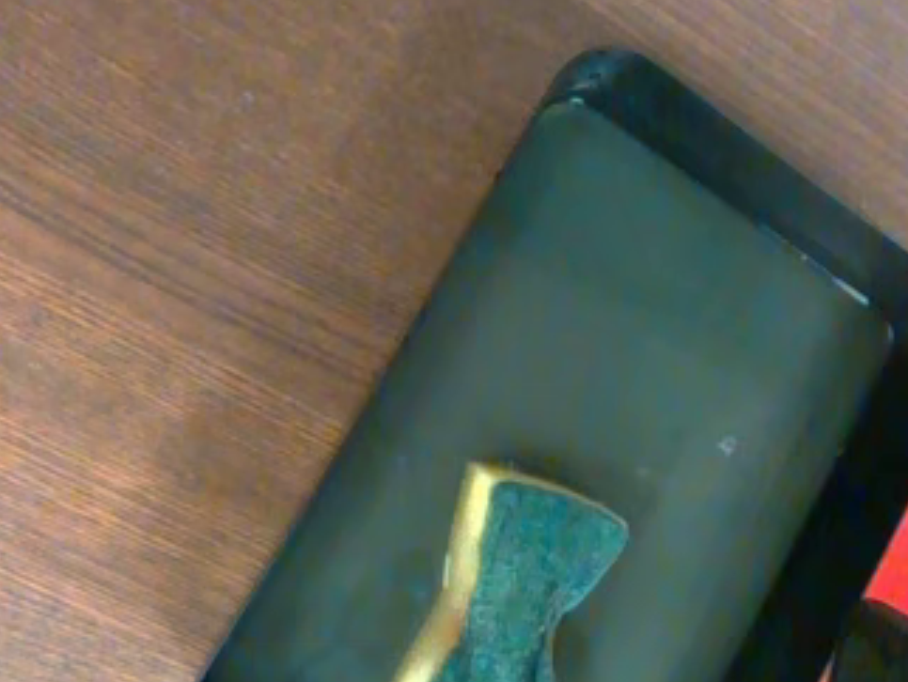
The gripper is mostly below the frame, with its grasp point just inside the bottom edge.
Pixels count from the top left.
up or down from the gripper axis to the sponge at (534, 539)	Down.
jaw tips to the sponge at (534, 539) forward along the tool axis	170 millimetres.
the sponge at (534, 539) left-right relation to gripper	Right.
